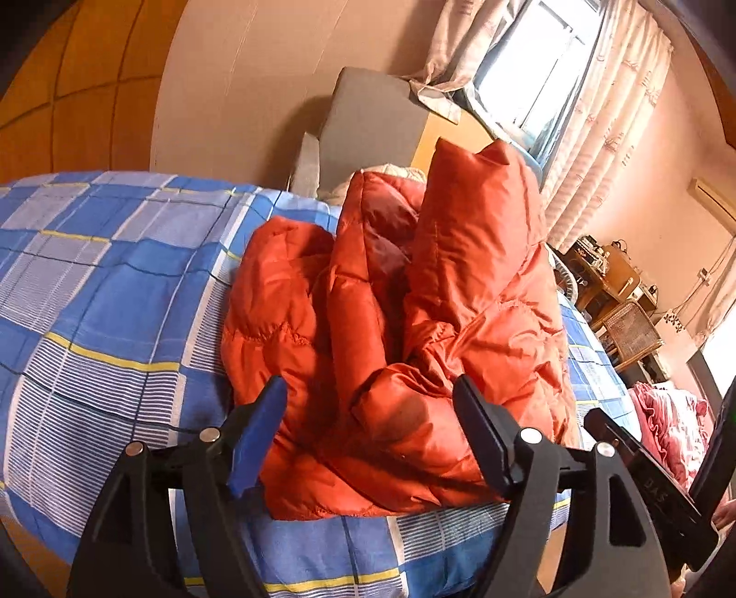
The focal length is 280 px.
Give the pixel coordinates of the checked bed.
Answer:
(106, 285)

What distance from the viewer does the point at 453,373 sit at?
0.462 feet

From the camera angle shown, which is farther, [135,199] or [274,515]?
[135,199]

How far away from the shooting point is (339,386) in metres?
0.15

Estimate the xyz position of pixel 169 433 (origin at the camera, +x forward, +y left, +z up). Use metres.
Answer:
(0.146, 0.133, -0.084)

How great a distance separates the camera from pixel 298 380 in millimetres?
162

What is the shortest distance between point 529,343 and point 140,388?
0.27 meters

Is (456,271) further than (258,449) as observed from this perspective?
Yes

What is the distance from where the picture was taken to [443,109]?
0.91 m

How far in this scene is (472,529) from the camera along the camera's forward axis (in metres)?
0.17

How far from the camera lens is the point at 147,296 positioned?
20.6cm

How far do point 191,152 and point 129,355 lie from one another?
1.43 meters

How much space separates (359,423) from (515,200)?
167 mm

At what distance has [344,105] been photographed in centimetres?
87.0

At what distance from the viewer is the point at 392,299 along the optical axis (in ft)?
0.57

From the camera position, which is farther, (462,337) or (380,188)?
(380,188)

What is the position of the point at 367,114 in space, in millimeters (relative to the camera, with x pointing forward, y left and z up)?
(907, -12, 755)

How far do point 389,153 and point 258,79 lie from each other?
29.67 inches
